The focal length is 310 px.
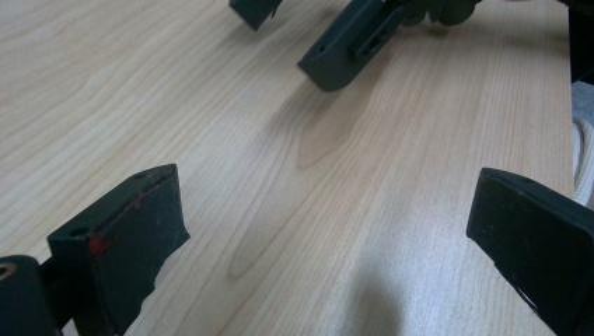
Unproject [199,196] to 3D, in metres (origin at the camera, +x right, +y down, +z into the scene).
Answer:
(-0.043, 0.012, 0.134)

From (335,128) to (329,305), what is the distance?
0.09 metres

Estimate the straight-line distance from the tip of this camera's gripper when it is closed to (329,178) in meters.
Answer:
0.03

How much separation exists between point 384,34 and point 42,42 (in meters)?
0.20

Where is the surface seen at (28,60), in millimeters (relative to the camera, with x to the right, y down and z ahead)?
(-154, -62, 174)

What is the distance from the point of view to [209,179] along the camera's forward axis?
0.456 ft

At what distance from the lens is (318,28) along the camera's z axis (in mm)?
218

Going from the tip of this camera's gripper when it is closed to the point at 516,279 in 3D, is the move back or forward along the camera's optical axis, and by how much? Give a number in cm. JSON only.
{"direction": "back", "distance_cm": 3.8}

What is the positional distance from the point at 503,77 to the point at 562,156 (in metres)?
0.07

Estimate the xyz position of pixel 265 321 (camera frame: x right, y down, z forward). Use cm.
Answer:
(-1.1, 5.4, 10.8)

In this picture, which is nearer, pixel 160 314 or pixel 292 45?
pixel 160 314

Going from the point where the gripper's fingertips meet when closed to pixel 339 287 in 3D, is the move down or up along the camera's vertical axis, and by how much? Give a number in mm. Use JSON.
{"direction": "down", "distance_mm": 38}

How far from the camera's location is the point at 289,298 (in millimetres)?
113

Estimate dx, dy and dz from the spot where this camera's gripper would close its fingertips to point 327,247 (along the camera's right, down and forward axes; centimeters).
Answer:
(0.3, 2.5, 1.2)

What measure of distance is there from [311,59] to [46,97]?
0.14 m

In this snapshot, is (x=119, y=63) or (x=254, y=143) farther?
(x=119, y=63)

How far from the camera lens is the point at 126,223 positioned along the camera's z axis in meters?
0.06

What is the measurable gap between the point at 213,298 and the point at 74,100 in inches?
5.14

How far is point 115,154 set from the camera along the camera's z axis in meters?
0.14

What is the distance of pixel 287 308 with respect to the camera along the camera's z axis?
111 mm

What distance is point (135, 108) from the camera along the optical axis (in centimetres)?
16.0

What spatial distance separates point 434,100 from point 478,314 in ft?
0.40

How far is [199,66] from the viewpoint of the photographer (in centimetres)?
18.3

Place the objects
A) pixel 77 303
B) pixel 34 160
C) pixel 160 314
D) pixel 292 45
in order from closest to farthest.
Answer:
pixel 77 303, pixel 160 314, pixel 34 160, pixel 292 45

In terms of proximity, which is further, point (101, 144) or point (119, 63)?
point (119, 63)

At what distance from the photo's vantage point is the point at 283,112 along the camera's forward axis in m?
0.17

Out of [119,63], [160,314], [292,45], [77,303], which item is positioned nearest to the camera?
[77,303]
